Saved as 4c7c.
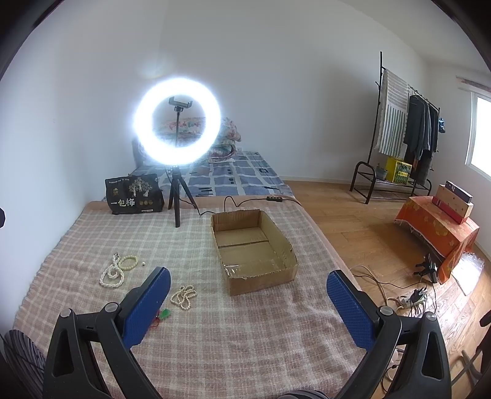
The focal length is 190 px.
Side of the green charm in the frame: left.
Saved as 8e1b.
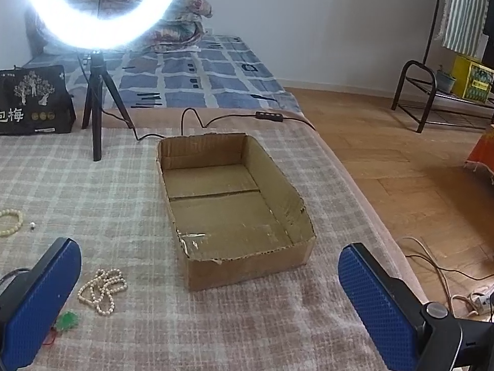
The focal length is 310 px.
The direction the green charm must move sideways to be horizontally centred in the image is right.
